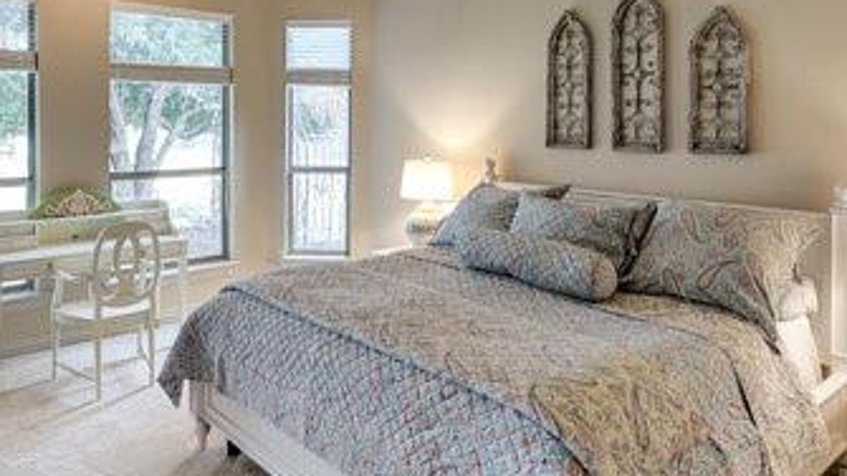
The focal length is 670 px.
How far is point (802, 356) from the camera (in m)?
2.633
